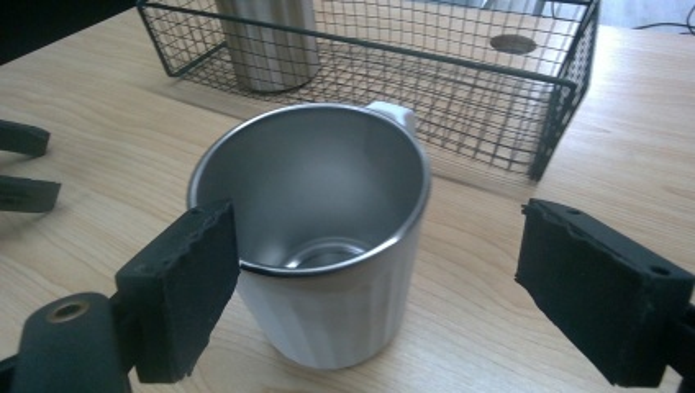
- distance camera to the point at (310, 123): 159 mm.
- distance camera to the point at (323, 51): 412 mm.
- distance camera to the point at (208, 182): 136 mm.
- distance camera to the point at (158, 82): 385 mm.
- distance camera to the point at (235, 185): 155 mm.
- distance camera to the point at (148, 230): 245 mm.
